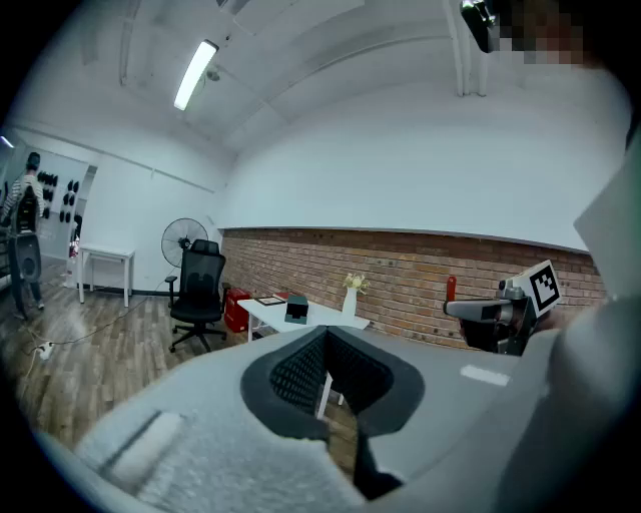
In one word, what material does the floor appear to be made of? Wood
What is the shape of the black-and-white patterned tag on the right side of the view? The tag is square.
am i right that the spot at pixel (200, 205) is further from camera than the table near (337, 320)
True or false? true
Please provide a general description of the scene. The photograph shows an indoor room with pale walls and a brick lower section, viewed past a pale casing with dark gripper jaws. A black office chair, a standing fan and white tables holding a few items are visible. A person stands on the far left.
Depth reading at the box near (295, 308)? In m, please. Number only. 1.02
